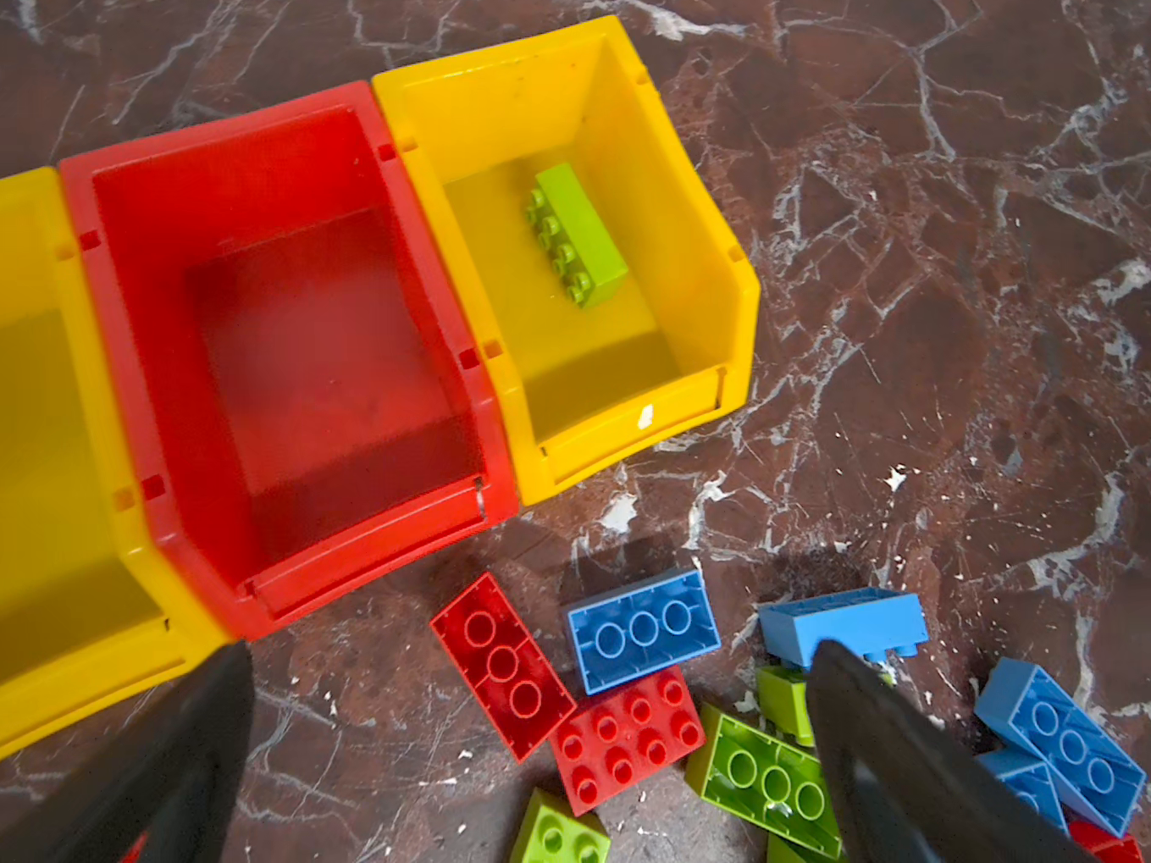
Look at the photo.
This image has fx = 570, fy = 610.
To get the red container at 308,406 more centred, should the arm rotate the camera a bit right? No
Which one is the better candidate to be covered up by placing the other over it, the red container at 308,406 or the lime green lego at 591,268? The lime green lego
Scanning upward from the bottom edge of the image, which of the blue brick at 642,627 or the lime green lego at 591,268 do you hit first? The blue brick
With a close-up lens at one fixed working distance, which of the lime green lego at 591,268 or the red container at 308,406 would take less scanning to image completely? The lime green lego
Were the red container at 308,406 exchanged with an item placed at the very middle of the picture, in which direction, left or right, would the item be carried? Left
